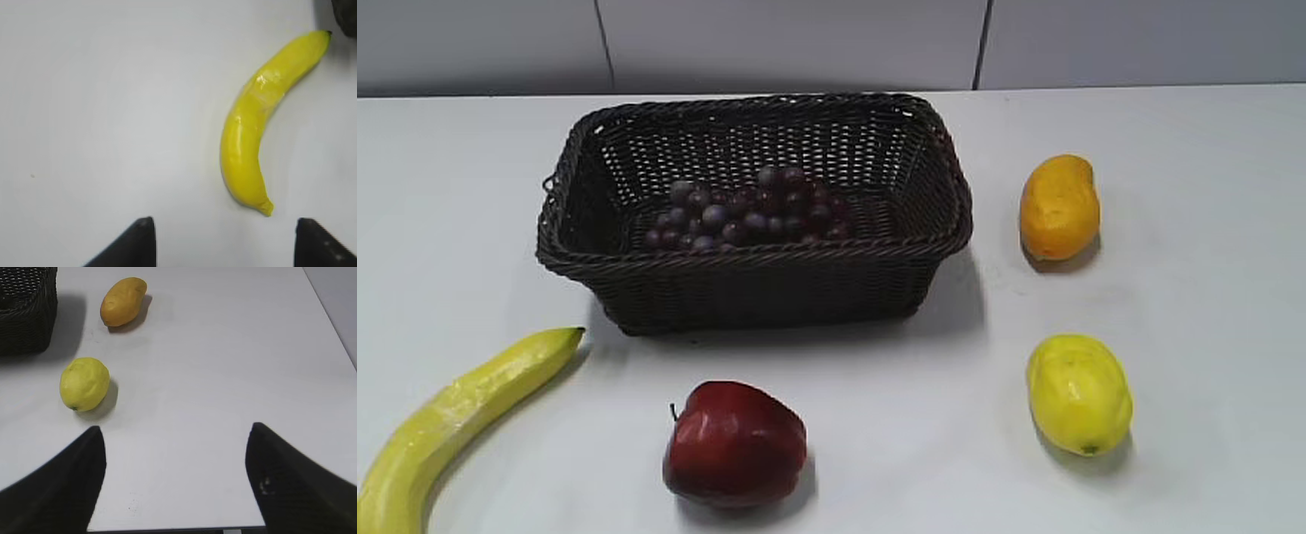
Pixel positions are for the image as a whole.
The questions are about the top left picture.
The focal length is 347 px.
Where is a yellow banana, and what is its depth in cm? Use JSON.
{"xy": [264, 118], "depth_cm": 29.3}
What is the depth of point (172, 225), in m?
0.303
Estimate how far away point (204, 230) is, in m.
0.305
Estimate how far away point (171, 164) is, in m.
0.311
